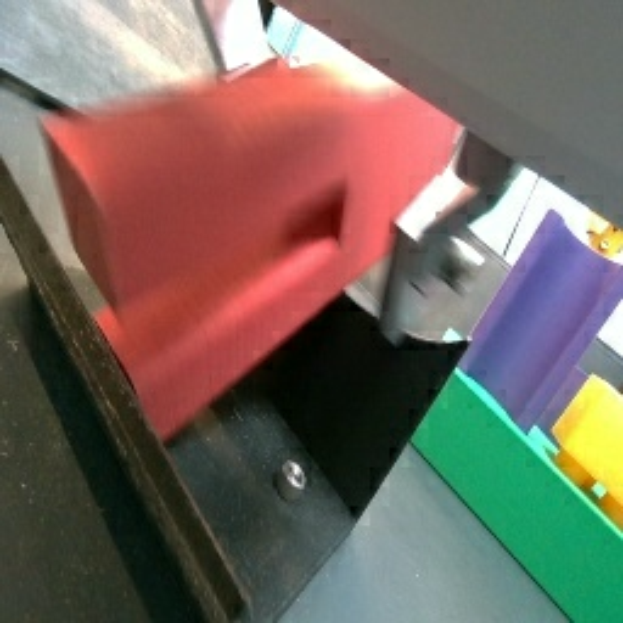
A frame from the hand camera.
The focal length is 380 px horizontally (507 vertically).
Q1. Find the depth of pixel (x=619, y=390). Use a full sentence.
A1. The range from the camera to pixel (x=619, y=390) is 458 millimetres.

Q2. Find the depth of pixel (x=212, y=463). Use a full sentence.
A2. The range from the camera to pixel (x=212, y=463) is 122 millimetres.

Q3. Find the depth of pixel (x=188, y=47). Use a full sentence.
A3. The range from the camera to pixel (x=188, y=47) is 397 millimetres.

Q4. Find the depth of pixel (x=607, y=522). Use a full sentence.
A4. The range from the camera to pixel (x=607, y=522) is 223 millimetres.

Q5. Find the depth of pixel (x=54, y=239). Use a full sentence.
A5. The range from the camera to pixel (x=54, y=239) is 164 millimetres.

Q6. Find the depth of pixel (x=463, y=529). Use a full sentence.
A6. The range from the camera to pixel (x=463, y=529) is 226 millimetres.

